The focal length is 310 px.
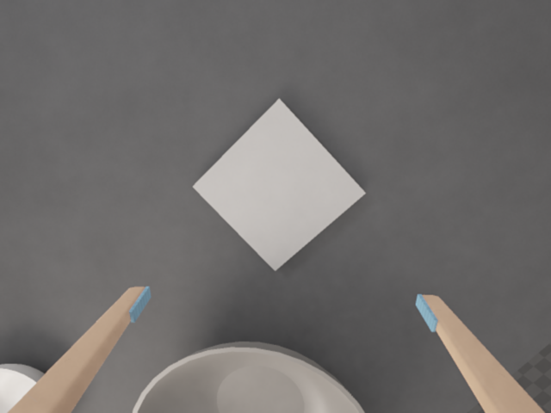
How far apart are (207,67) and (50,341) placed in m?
0.258

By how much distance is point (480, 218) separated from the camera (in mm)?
210

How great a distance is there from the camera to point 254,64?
0.668ft

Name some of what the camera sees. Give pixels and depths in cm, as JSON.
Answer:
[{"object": "bowl", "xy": [15, 384], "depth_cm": 27.2}, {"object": "tile", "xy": [278, 186], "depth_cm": 21.1}]

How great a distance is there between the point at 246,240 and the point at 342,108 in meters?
0.110

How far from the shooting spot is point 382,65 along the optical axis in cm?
19.6

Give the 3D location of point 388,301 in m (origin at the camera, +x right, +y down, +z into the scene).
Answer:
(0.082, 0.069, 0.228)

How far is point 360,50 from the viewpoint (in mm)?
196

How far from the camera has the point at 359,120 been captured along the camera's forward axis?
0.204m

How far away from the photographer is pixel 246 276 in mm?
235

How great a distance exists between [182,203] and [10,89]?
14.5cm

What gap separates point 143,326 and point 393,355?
0.196m

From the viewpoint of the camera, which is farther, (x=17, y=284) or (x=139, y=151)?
(x=17, y=284)

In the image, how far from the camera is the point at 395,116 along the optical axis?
20.2 centimetres

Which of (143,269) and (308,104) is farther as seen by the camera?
(143,269)

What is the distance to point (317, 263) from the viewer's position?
228 mm

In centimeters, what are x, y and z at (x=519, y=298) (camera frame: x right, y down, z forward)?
(17.0, 6.4, 21.9)
